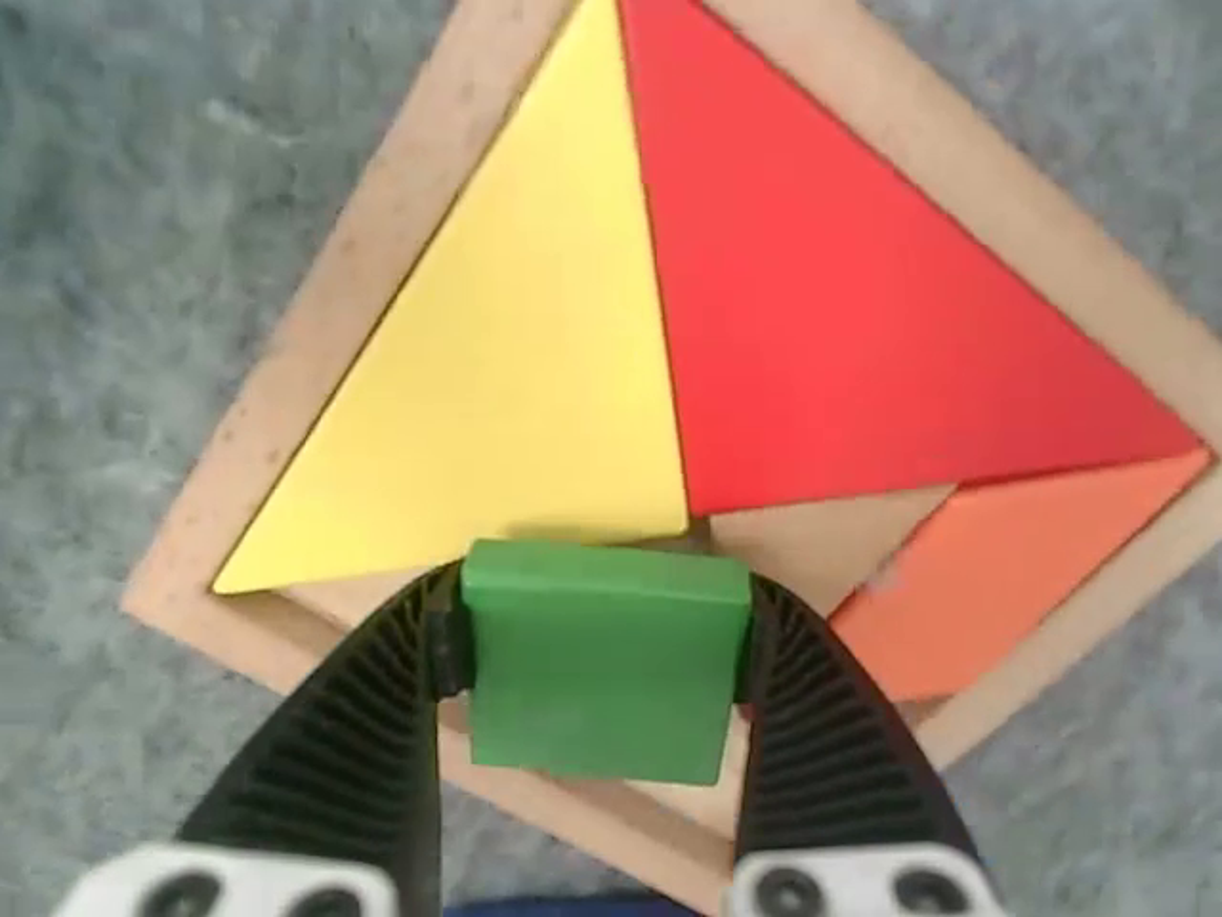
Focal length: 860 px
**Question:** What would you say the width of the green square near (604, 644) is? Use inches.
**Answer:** 1.3 in

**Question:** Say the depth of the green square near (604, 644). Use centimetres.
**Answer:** 11.1 cm

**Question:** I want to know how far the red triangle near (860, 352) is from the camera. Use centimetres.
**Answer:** 11.4 cm

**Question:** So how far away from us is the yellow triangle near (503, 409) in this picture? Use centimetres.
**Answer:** 11.7 cm

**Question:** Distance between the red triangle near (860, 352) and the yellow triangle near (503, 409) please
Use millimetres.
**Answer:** 48 mm

